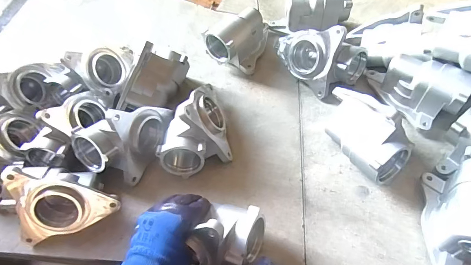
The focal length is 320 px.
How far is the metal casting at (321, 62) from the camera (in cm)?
65.7
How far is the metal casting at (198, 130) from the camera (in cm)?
57.3
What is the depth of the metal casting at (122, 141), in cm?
56.5
